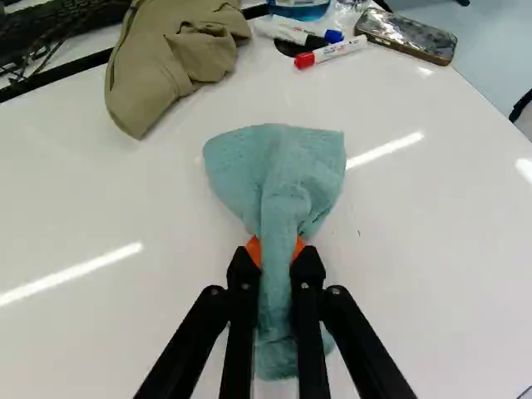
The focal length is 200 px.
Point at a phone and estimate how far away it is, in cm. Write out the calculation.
Location: (429, 43)
Opposite edges: (359, 19), (454, 52)
Apparent size = sqrt((454 - 359)^2 + (52 - 19)^2) = 101 px
Physical size ≈ 16.1 cm
Distance = focal length * physical size / apparent size = 200 * 16.1 / 101 = 31.9 cm
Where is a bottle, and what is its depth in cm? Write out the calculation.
Location: (303, 10)
Opposite edges: (269, 10), (326, 10)
Apparent size = 326 - 269 = 57 px
Physical size ≈ 9.8 cm
Distance = focal length * physical size / apparent size = 200 * 9.8 / 57 = 34.4 cm
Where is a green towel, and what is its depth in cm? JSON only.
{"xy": [276, 174], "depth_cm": 15.1}
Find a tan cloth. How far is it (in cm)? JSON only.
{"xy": [176, 46], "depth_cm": 26.2}
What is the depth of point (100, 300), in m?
0.189
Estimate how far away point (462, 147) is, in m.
0.250
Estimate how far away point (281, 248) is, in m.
0.127
